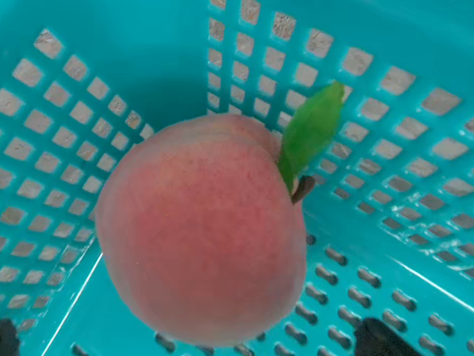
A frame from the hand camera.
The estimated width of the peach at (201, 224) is 0.06 metres.
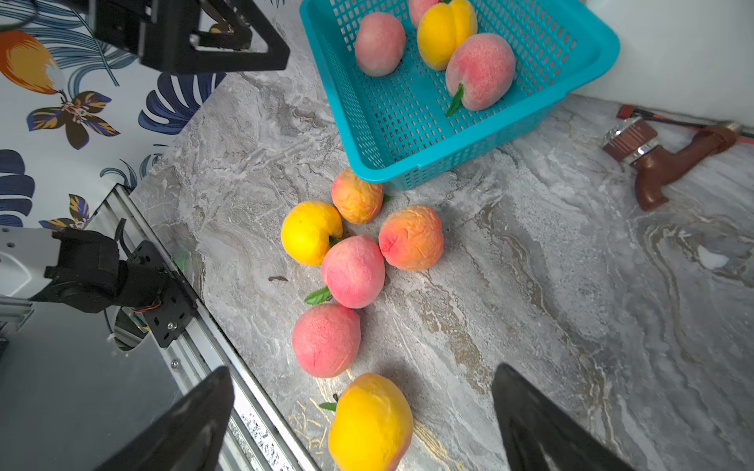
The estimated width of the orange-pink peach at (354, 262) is 0.07 metres.
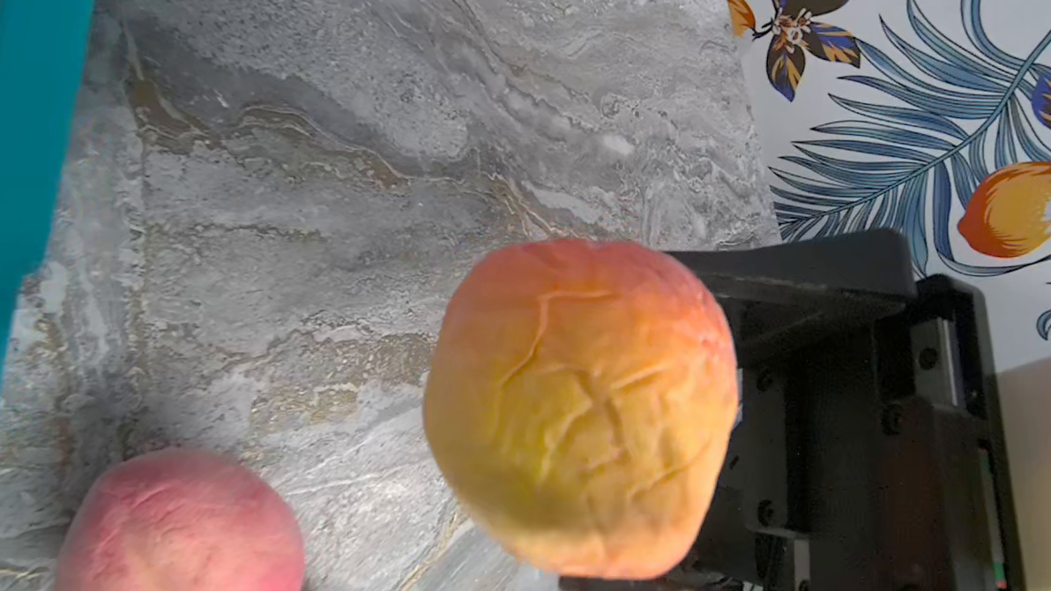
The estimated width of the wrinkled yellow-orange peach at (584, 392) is 0.06 metres.
